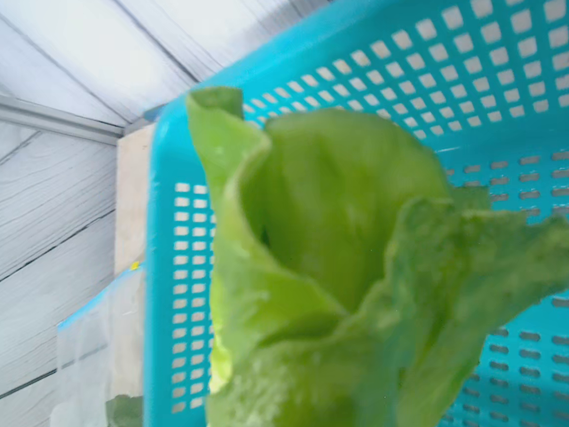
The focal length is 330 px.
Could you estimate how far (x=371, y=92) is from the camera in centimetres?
18.0

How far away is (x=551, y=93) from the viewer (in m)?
0.15

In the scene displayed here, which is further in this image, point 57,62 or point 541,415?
point 57,62

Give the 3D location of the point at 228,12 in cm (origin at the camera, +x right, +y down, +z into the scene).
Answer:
(-4.3, -15.3, 29.3)

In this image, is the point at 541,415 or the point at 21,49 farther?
the point at 21,49

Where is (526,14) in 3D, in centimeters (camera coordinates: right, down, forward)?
(9.0, -6.9, 11.7)

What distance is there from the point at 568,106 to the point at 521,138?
25 millimetres

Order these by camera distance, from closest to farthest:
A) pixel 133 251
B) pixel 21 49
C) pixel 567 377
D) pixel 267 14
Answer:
pixel 567 377
pixel 267 14
pixel 21 49
pixel 133 251

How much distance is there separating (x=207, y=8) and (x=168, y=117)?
0.357 feet

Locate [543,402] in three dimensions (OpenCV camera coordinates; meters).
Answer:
(0.136, 0.092, 0.151)

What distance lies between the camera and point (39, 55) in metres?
0.41

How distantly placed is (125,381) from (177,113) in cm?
32.9

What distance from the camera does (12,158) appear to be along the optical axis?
1.783 ft

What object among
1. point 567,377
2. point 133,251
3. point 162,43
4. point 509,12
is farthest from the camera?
point 133,251

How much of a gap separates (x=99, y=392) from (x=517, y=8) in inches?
19.27

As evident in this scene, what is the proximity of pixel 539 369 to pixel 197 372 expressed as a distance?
23.3 cm

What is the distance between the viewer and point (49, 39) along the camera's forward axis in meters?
0.38

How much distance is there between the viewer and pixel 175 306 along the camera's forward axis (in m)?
0.26

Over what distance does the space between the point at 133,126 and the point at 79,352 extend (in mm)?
321

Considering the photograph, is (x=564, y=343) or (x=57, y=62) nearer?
(x=564, y=343)

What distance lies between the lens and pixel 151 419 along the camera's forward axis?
0.25m

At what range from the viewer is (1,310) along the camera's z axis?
0.53 m

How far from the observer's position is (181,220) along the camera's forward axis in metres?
0.26
